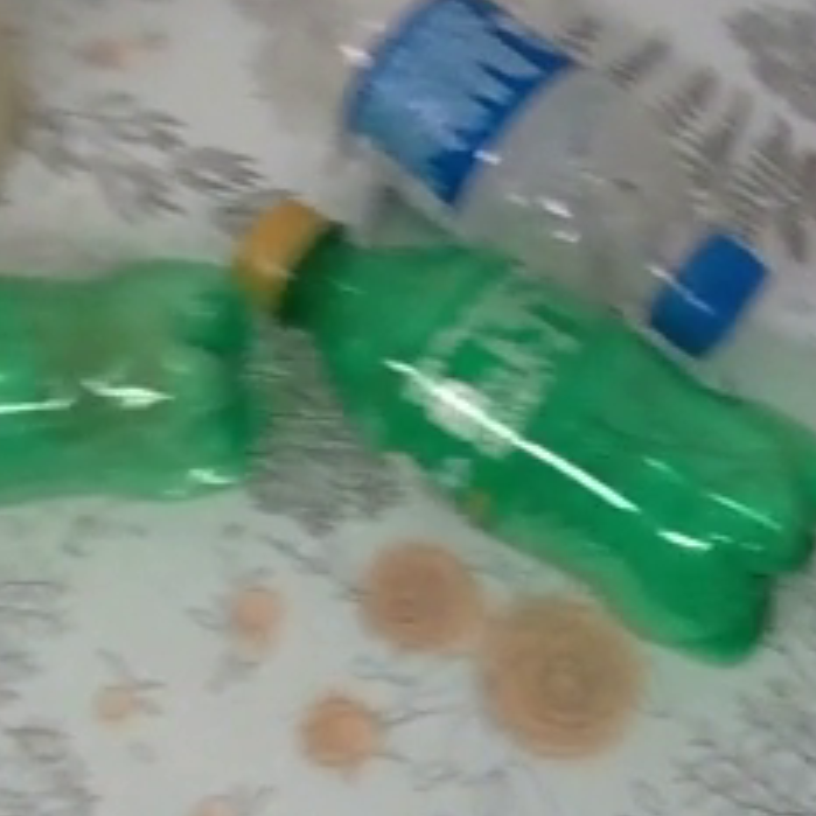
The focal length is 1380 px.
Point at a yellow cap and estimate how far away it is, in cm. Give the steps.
Position in the image: (285, 232)
Endpoints: (245, 294), (305, 203)
Span in pixels = sqrt((305 - 245)^2 + (294 - 203)^2) = 109 px
Real span: about 2.8 cm
Depth = focal length * real span / span in pixels = 1380 * 2.8 / 109 = 35.4 cm
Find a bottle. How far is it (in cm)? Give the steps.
Position in the image: (576, 443)
Endpoints: (243, 238), (789, 572)
Span in pixels = sqrt((789 - 243)^2 + (572 - 238)^2) = 640 px
Real span: about 15.4 cm
Depth = focal length * real span / span in pixels = 1380 * 15.4 / 640 = 33.2 cm
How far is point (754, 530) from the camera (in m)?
0.303
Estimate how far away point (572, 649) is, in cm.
34.7
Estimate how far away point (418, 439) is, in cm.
32.2
